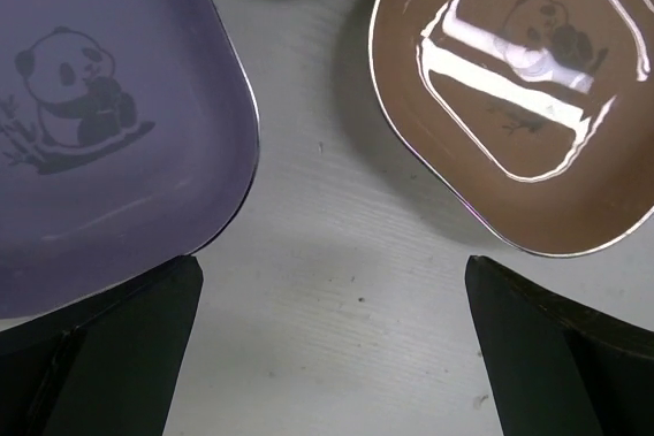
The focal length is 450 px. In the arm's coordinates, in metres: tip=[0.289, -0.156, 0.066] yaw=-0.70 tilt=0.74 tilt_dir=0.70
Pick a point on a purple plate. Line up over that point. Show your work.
Purple plate: at (80, 107)
Where the gripper would land: (317, 234)
Offset right in the image ≈ -0.093 m
Offset up in the image ≈ 0.054 m
Image right, in the arm's axes = (cos(yaw), sin(yaw)) = (cos(-0.70), sin(-0.70)) = (0.765, -0.644)
Image up, in the arm's axes = (-sin(yaw), cos(yaw)) = (0.644, 0.765)
Move = offset right * image right + offset up * image up = -0.093 * (0.765, -0.644) + 0.054 * (0.644, 0.765) = (-0.036, 0.101) m
Goal = tip + move = (0.289, -0.156) + (-0.036, 0.101) = (0.253, -0.055) m
Length of the move = sqrt((-0.036)^2 + 0.101^2) = 0.107 m
Lined up before moving (within 0.02 m)? 0.107 >= 0.02, so no
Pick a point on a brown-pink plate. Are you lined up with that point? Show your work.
Brown-pink plate: at (541, 84)
Where the gripper would land: (317, 234)
Offset right in the image ≈ 0.101 m
Offset up in the image ≈ 0.065 m
Image right, in the arm's axes = (cos(yaw), sin(yaw)) = (cos(-0.70), sin(-0.70)) = (0.765, -0.644)
Image up, in the arm's axes = (-sin(yaw), cos(yaw)) = (0.644, 0.765)
Move = offset right * image right + offset up * image up = 0.101 * (0.765, -0.644) + 0.065 * (0.644, 0.765) = (0.119, -0.015) m
Goal = tip + move = (0.289, -0.156) + (0.119, -0.015) = (0.408, -0.171) m
Length of the move = sqrt(0.119^2 + (-0.015)^2) = 0.120 m
Lined up (within 0.02 m)? 0.120 >= 0.02, so no
